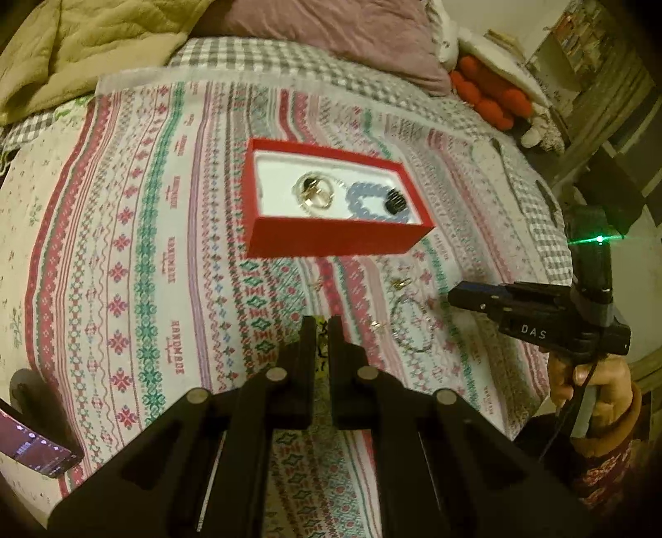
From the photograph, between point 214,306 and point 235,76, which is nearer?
point 214,306

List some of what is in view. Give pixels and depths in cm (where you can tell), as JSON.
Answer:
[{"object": "green beaded strand", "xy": [319, 351]}, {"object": "black clip", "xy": [394, 202], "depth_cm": 24.4}, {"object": "box", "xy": [331, 242], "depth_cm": 21.8}, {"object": "patterned cloth", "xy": [137, 248], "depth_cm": 17.3}, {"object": "gold ring", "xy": [316, 195]}]

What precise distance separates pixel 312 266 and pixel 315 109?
0.269 metres

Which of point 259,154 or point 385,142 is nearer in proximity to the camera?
point 259,154

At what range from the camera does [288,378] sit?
7.7cm

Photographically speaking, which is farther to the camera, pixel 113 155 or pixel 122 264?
pixel 113 155

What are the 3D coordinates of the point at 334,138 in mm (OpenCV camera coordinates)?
(20, -177, 338)

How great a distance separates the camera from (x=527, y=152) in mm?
776

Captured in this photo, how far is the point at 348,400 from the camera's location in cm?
7.0

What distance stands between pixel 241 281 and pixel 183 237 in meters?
0.064

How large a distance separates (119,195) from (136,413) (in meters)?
0.194

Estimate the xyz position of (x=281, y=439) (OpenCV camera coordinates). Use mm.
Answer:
(-27, 125, 145)

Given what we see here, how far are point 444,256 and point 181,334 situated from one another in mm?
303

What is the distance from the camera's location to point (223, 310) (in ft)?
0.591

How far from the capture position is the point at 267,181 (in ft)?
0.697

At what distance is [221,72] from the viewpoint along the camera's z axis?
27.5 centimetres

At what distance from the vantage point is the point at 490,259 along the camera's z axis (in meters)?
0.348

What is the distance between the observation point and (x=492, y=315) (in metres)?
0.163
